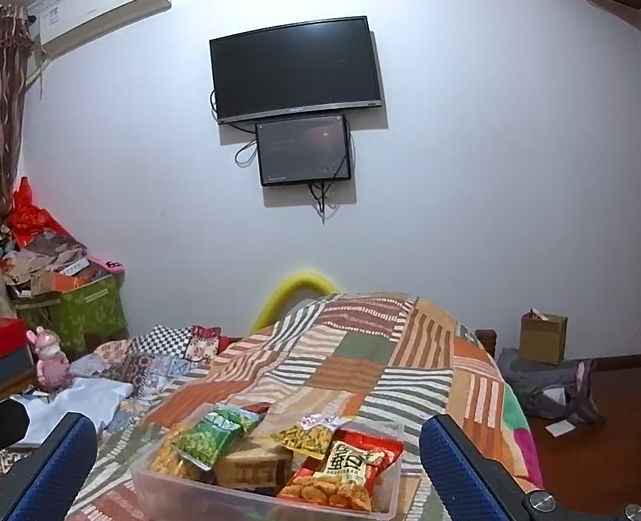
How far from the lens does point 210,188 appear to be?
1.76 meters

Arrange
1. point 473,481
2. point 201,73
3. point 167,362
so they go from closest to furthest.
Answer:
1. point 473,481
2. point 167,362
3. point 201,73

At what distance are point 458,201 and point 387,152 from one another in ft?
1.23

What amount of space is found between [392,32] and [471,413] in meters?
1.61

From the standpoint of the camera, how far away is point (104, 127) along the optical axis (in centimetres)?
175.8

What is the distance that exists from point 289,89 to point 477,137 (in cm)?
83.9

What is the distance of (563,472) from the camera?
1046 mm

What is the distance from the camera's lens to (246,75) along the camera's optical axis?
5.177 ft

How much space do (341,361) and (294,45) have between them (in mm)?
1417

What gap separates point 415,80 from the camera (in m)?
1.56

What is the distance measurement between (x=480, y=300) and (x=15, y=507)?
6.043 feet

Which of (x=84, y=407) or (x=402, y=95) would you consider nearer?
(x=84, y=407)

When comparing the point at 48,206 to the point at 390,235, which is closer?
the point at 390,235

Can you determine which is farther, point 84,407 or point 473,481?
point 84,407

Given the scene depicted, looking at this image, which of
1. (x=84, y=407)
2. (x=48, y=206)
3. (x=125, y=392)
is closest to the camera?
(x=84, y=407)

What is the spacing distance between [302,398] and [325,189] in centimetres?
125.5

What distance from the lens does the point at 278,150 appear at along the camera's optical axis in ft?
5.31

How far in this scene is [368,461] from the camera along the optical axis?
1.006 feet

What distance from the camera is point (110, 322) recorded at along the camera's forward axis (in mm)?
1742

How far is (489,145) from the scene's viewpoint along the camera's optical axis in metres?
1.57

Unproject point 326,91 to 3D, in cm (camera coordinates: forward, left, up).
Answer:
(155.6, -4.9, 72.3)

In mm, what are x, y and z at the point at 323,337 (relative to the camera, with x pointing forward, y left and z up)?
(782, -8, -155)

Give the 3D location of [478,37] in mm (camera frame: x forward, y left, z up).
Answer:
(1480, -767, 1040)
